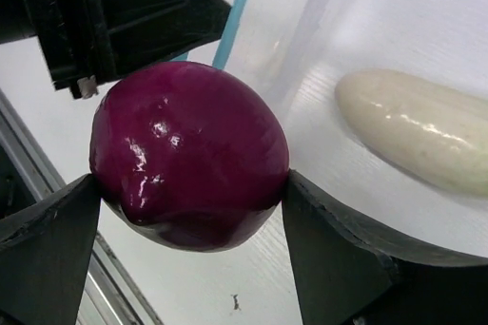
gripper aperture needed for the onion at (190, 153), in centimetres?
7.3 cm or so.
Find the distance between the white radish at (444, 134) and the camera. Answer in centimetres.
The camera is 20.9 cm from the white radish at (444, 134).
